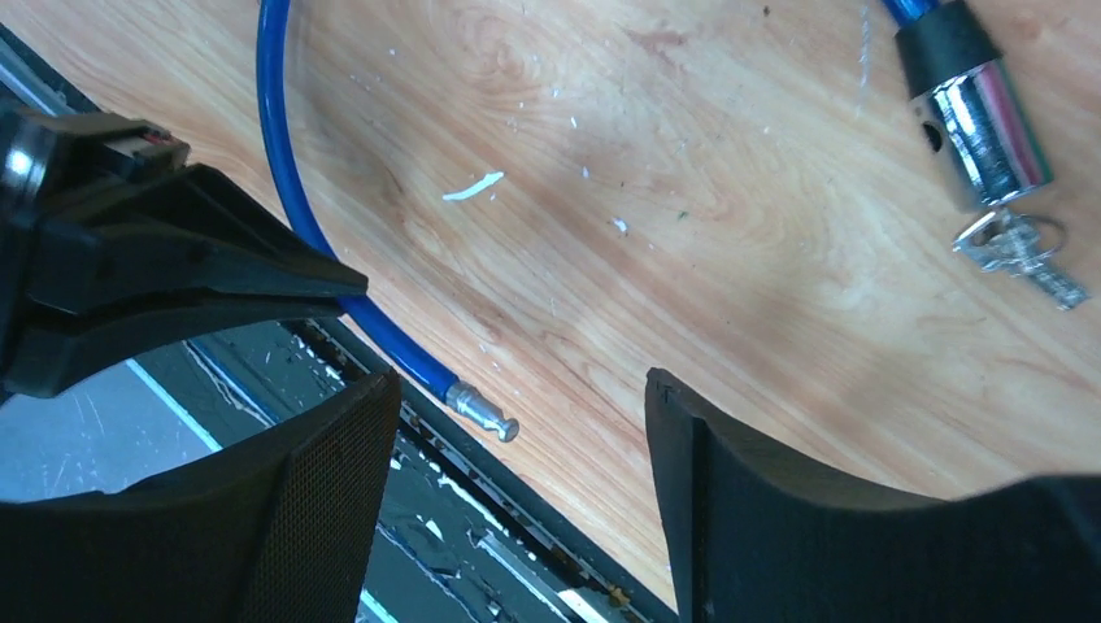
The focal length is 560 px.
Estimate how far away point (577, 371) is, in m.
0.26
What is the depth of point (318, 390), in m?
0.33
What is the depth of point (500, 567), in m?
0.31
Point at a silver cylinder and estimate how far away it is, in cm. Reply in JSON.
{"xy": [969, 110], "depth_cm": 17.0}
